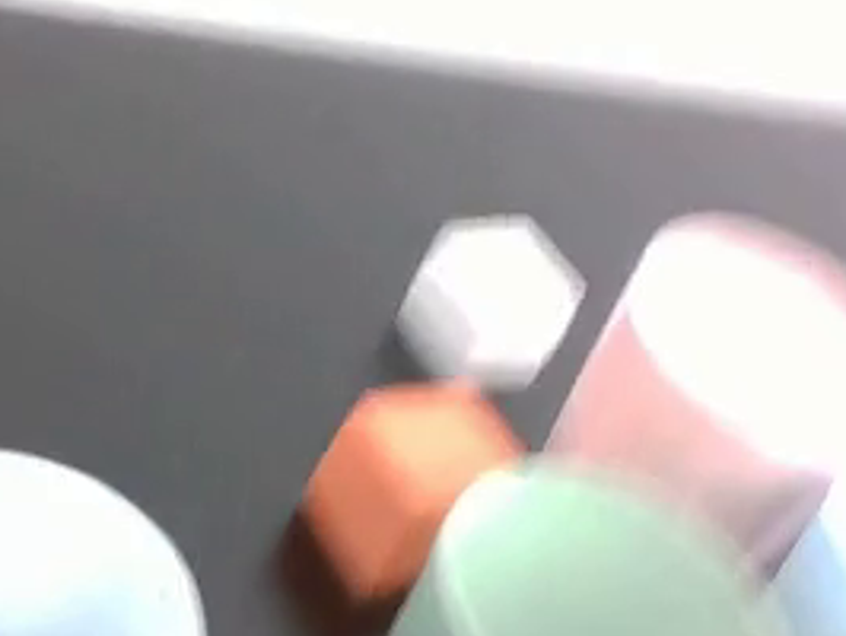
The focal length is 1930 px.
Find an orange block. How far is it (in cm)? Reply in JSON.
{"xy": [415, 443], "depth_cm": 48.3}
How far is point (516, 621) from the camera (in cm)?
44.5
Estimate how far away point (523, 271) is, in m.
0.590
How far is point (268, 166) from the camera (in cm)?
61.4
